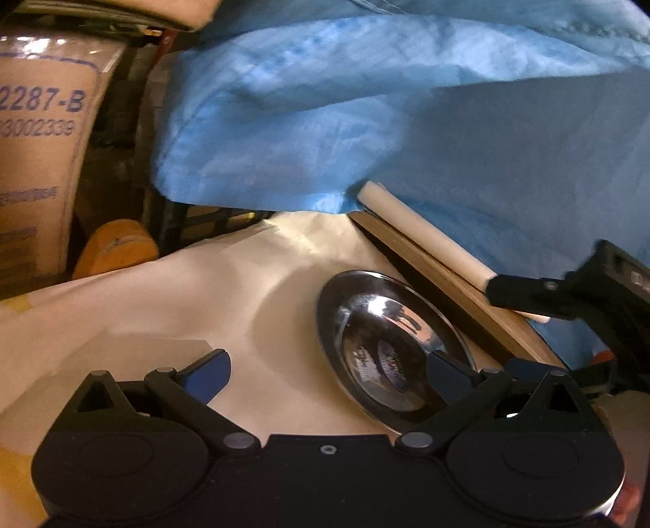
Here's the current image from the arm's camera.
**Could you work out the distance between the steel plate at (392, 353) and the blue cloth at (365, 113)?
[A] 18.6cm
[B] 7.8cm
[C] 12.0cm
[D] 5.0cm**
A

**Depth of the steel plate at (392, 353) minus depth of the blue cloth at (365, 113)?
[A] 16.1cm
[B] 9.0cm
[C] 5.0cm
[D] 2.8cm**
C

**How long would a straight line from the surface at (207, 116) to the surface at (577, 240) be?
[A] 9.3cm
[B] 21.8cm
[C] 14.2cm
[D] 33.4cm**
D

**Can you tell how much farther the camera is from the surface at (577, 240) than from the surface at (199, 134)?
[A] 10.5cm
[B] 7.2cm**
A

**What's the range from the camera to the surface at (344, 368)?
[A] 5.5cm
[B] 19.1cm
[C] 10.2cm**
B

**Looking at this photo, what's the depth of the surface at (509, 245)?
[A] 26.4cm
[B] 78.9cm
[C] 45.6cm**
A

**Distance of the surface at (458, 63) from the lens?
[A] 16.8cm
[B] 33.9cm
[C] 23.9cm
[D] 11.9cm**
D

